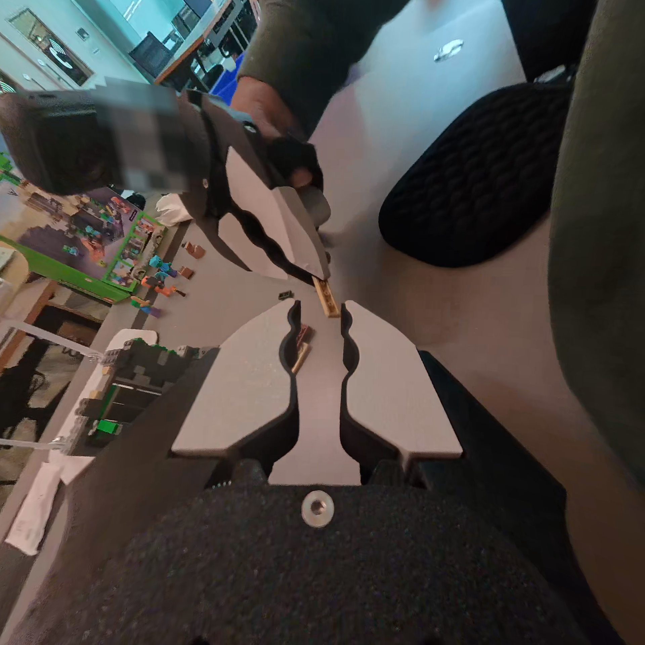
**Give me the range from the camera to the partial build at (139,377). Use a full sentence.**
The distance between the camera and the partial build at (139,377) comes out to 289 mm.

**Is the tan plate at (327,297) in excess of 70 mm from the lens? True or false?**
true

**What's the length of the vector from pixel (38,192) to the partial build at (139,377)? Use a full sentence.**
A straight line from pixel (38,192) to the partial build at (139,377) would be 433 mm long.

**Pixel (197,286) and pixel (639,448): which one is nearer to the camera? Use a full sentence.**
Out of pixel (197,286) and pixel (639,448), closest to the camera is pixel (639,448).

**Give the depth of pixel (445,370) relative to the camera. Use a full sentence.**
From where the picture was taken, pixel (445,370) is about 87 mm away.

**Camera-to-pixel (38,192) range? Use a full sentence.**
Relative to the camera, pixel (38,192) sits at a depth of 458 mm.

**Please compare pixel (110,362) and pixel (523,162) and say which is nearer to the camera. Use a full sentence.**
Comparing how far pixel (110,362) and pixel (523,162) are from the camera, the nearer is pixel (523,162).

